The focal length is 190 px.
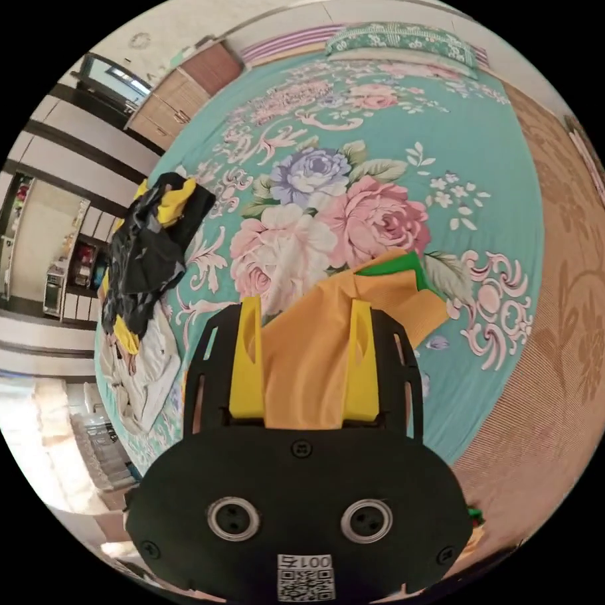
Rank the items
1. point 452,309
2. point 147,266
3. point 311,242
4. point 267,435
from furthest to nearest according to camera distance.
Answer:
1. point 147,266
2. point 311,242
3. point 452,309
4. point 267,435

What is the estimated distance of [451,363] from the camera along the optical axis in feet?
0.451

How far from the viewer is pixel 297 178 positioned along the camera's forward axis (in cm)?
22.5

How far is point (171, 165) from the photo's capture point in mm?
429

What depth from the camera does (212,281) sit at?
250mm

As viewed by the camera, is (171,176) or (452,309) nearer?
(452,309)

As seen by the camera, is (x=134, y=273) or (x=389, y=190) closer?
(x=389, y=190)

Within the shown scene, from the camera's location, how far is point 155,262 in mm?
279

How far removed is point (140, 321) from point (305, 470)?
15.58 inches

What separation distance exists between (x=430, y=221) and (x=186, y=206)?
41.1cm

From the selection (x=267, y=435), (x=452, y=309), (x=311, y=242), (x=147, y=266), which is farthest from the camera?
(x=147, y=266)

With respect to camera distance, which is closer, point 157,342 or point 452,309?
point 452,309

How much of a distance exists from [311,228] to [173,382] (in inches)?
12.61

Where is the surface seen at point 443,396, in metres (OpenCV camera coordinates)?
(0.135, 0.089, 0.135)

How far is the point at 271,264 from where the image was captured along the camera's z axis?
0.713 ft

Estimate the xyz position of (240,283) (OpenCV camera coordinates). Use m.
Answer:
(-0.080, -0.025, 0.231)

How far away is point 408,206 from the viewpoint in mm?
169

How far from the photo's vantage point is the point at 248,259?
0.231 metres

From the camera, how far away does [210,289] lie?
9.81 inches

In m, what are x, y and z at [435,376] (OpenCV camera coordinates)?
(0.125, 0.069, 0.141)

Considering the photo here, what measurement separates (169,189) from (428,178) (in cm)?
50.2

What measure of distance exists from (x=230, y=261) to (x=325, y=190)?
156mm

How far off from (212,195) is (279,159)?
0.454 ft
